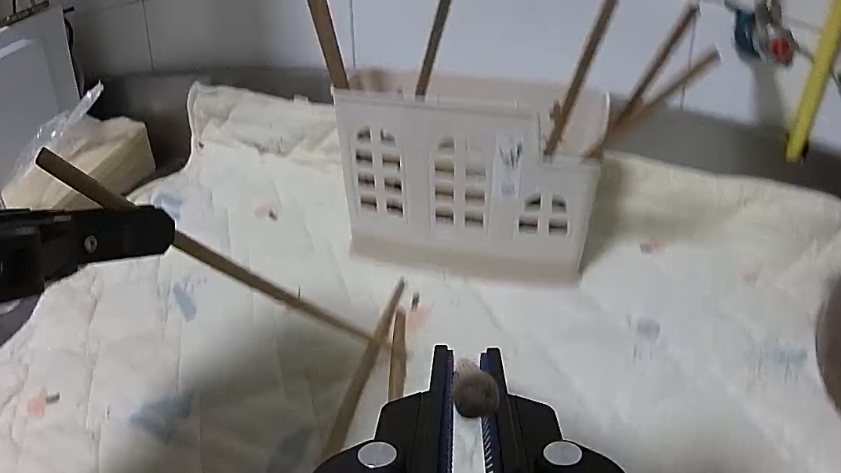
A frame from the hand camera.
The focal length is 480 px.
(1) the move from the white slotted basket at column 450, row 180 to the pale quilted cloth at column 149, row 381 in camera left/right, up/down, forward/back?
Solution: left 21.0 cm, down 14.1 cm, back 6.2 cm
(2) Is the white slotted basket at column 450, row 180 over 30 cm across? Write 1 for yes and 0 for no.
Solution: 0
